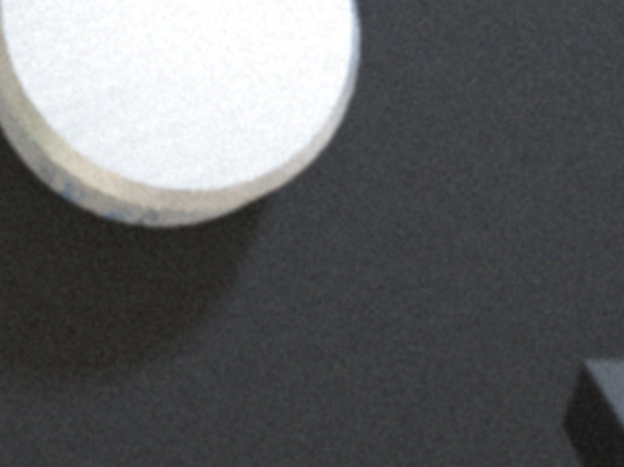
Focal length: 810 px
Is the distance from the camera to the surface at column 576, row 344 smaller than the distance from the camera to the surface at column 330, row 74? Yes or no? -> no
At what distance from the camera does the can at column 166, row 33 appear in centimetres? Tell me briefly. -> I'd say 16.8 cm.
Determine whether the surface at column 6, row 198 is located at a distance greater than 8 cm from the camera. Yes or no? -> yes
